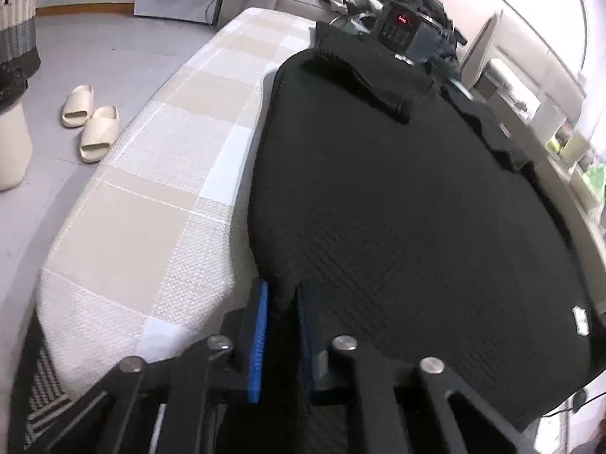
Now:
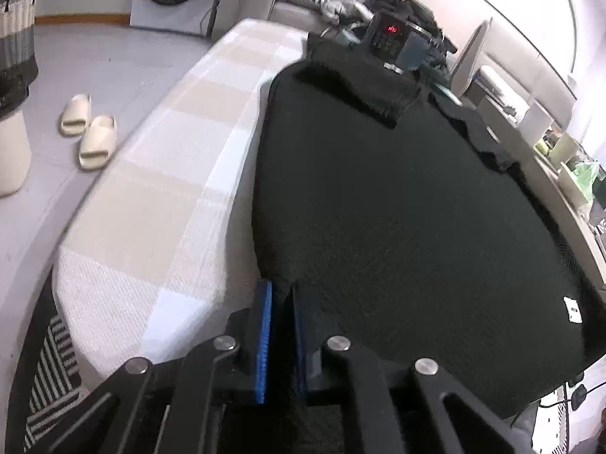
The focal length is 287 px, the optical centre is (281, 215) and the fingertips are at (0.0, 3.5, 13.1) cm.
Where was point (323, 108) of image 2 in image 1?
[332, 103]
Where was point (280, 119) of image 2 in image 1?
[284, 115]
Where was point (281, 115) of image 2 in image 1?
[285, 110]
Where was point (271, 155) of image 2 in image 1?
[272, 154]
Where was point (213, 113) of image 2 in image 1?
[212, 109]
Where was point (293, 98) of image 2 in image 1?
[299, 91]
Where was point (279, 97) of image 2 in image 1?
[284, 90]
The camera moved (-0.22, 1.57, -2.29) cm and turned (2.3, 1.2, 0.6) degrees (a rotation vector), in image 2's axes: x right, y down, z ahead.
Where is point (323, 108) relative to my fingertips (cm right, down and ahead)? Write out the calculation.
Same point in image 1: (332, 103)
Lens distortion: small
Corrected for the turn = (332, 103) rotated by (-2.3, -1.2, -0.6) degrees = (324, 116)
Shift in y = 116 - 108 = 8 px, too small to triangulate
Depth by eye ≈ 33.1 cm
Right of the camera ≈ 5.1 cm
Down from the camera ≈ -13.2 cm
From the fingertips = (right, down, depth) - fingertips = (5.1, -13.2, 33.1) - (0.0, 3.5, 13.1) = (5.1, -16.7, 20.0) cm
Would the fingertips close on that exact spot? no
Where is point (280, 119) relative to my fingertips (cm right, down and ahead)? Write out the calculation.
Same point in image 1: (284, 115)
Lens distortion: too large to triangulate
Depth by eye ≈ 27.8 cm
Right of the camera ≈ 0.0 cm
Down from the camera ≈ -9.7 cm
From the fingertips = (right, down, depth) - fingertips = (0.0, -9.7, 27.8) - (0.0, 3.5, 13.1) = (0.0, -13.2, 14.7) cm
Would the fingertips close on that exact spot? no
